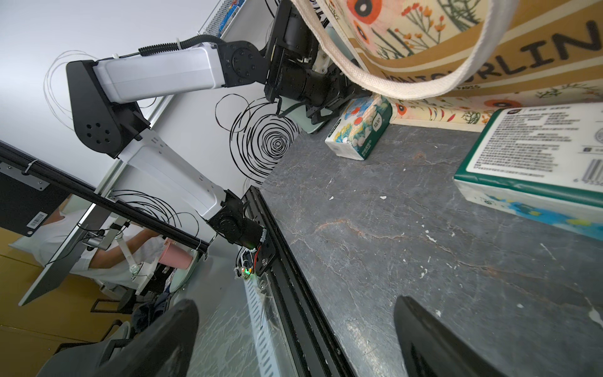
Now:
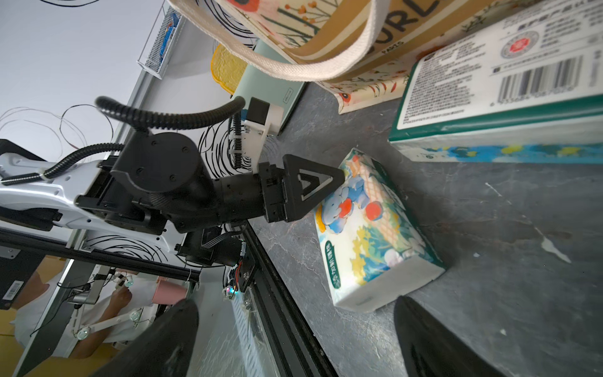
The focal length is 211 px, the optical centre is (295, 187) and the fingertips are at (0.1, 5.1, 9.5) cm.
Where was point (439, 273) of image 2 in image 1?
[478, 311]
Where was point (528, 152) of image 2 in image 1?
[594, 229]
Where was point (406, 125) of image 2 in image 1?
[477, 170]
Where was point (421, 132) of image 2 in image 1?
[491, 181]
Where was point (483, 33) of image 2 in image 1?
[579, 108]
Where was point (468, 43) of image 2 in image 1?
[560, 112]
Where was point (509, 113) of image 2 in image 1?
[591, 194]
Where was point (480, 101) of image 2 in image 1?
[564, 173]
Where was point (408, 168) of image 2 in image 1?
[459, 206]
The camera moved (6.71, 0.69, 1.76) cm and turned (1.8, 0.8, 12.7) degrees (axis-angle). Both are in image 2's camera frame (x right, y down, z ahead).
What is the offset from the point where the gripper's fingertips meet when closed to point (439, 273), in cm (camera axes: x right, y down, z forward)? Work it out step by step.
Same point in image 1: (478, 311)
Lens distortion: small
With the camera's turn undone = (478, 311) rotated by (-1.8, -0.8, -12.7) degrees = (499, 275)
Parallax in x = 499 - 439 = 60 px
Pixels from centre = 499 - 295 = 204 px
Depth = (focal length × move right - pixels from centre × move ahead) / parallax = (211 × 6.71 - 204 × 1.76) / 60 = (1415.81 - 359.04) / 60 = 1056.77 / 60 = 17.6 cm
Right of the camera ≈ 12.0 cm
Down from the camera ≈ 6.7 cm
Offset = (right, down, depth) - fingertips = (12.0, 6.7, 17.6) - (0.1, 5.1, 9.5) = (11.9, 1.6, 8.1) cm
Between the fingers? no
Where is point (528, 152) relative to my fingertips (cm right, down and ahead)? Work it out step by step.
Same point in image 1: (594, 229)
Lens distortion: small
With the camera's turn undone = (594, 229) rotated by (-1.8, -0.8, -12.7) degrees = (588, 170)
Parallax in x = 588 - 528 = 60 px
Pixels from centre = 588 - 295 = 293 px
Depth = (focal length × move right - pixels from centre × move ahead) / parallax = (211 × 6.71 - 293 × 1.76) / 60 = (1415.81 - 515.68) / 60 = 900.13 / 60 = 15.0 cm
Right of the camera ≈ 16.7 cm
Down from the camera ≈ -2.4 cm
Offset = (right, down, depth) - fingertips = (16.7, -2.4, 15.0) - (0.1, 5.1, 9.5) = (16.6, -7.5, 5.5) cm
Between the fingers? no
